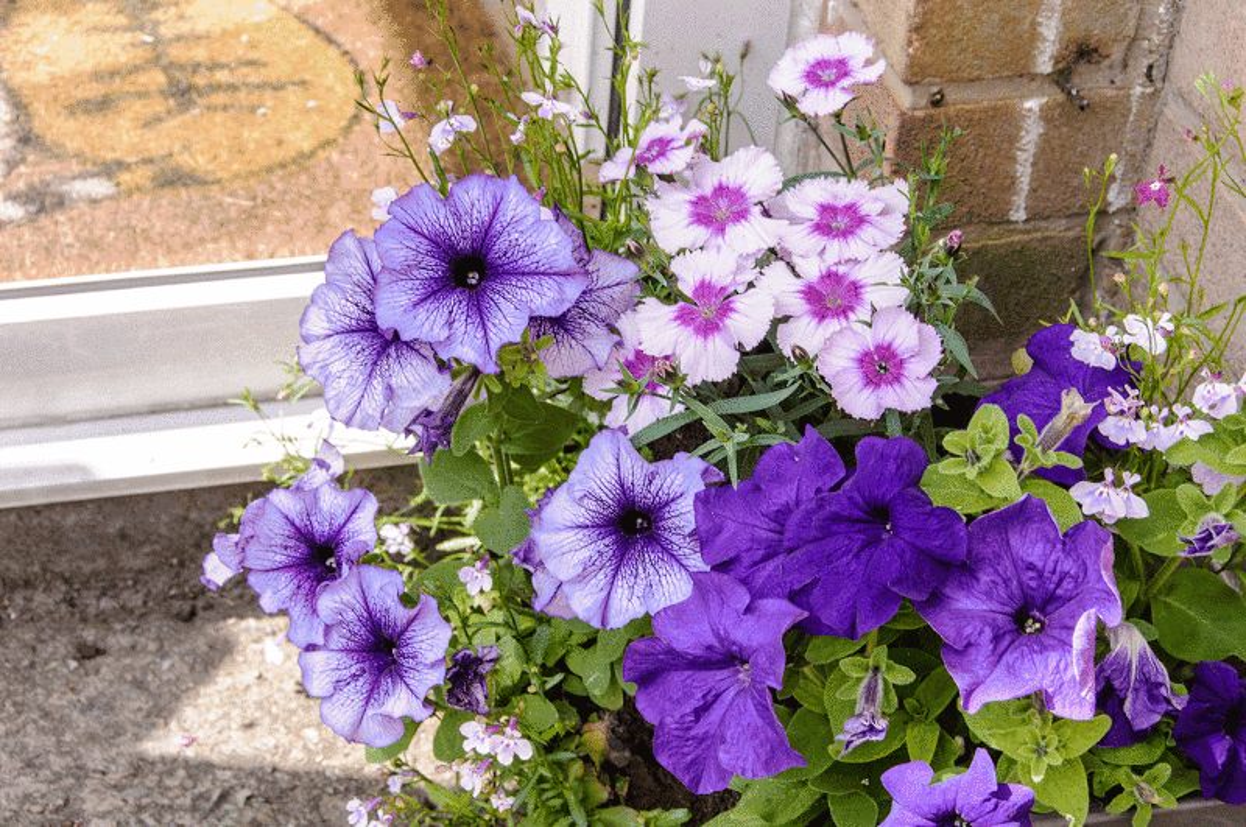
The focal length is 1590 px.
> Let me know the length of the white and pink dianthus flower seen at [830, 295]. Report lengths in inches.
2 in.
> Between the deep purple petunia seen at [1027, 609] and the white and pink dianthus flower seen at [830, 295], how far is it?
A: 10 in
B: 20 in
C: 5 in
C
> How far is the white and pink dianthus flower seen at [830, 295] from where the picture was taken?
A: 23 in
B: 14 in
A
